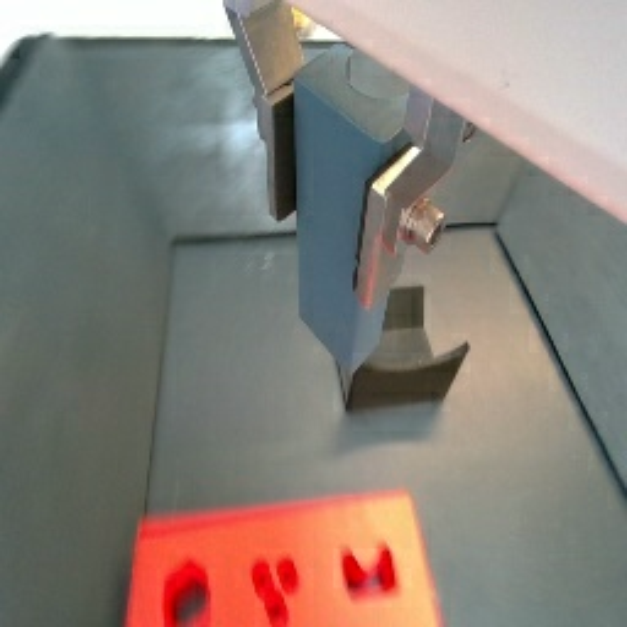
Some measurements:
- Depth to the spot at pixel (118, 221), please.
- Roughly 45.9 cm.
- Depth to the spot at pixel (206, 204), please.
- Roughly 54.0 cm.
- Depth to the spot at pixel (55, 598), please.
- Roughly 27.4 cm.
